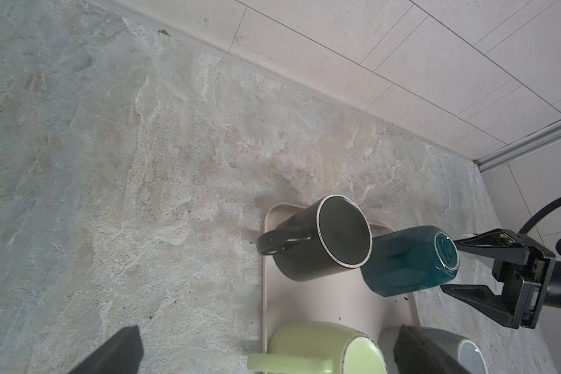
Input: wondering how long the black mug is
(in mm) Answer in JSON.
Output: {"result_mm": 120}
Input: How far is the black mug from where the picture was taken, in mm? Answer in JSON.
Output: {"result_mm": 281}
